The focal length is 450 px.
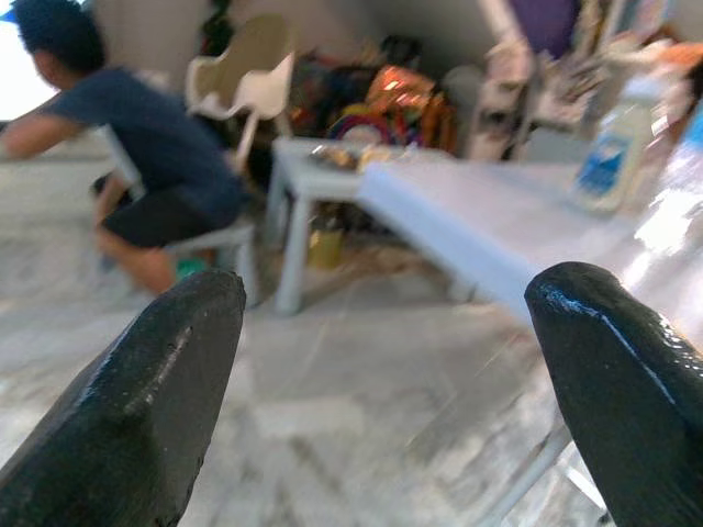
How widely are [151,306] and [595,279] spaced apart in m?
0.082

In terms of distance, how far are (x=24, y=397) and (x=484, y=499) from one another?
1064 millimetres

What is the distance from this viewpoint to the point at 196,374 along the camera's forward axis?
75 millimetres

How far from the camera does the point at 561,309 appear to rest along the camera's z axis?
0.286ft

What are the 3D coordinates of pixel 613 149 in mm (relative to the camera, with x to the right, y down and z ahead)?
(268, -111, 456)

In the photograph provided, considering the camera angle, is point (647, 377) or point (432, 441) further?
point (432, 441)

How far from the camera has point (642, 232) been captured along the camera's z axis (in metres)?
0.466

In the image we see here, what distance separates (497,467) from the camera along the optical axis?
1055 millimetres

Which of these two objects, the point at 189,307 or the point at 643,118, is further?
the point at 643,118

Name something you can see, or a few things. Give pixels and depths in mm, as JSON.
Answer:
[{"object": "small bottle", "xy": [610, 154], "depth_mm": 459}]

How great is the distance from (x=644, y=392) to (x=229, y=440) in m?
1.067

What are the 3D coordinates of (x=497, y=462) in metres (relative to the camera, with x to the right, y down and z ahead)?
(0.347, 0.488, 1.064)

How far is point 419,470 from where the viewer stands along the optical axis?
1018mm

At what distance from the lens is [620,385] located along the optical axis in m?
0.071

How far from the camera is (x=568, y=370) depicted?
0.088m

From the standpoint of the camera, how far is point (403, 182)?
1.563ft

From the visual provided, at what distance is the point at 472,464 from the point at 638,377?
1.118 metres

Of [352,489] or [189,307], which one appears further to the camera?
[352,489]
